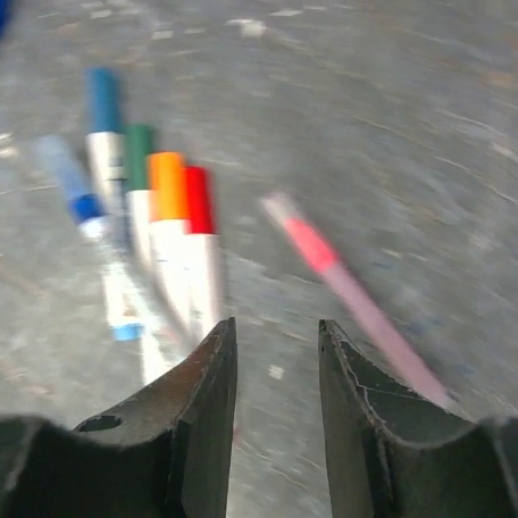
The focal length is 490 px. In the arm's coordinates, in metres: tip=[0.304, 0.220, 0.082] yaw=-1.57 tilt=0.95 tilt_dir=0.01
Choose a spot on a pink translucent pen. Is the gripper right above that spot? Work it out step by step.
Pink translucent pen: pixel (350, 290)
Spot straight below the gripper: (282, 321)
Error right in the picture ≈ 0.029 m
Error up in the picture ≈ 0.013 m
Picture right, in the arm's axes = (cos(yaw), sin(yaw)) = (cos(-1.57), sin(-1.57)) = (0.001, -1.000)
Picture up, in the arm's axes = (-sin(yaw), cos(yaw)) = (1.000, 0.001)
Move = error right × picture right + error up × picture up = 0.029 × (0.001, -1.000) + 0.013 × (1.000, 0.001) = (0.013, -0.029) m
New position = tip + move = (0.304, 0.220) + (0.013, -0.029) = (0.317, 0.191) m
Length of the move = √(0.013² + (-0.029)²) = 0.032 m
Lined up (within 0.02 m)? 0.032 ≥ 0.02, so no
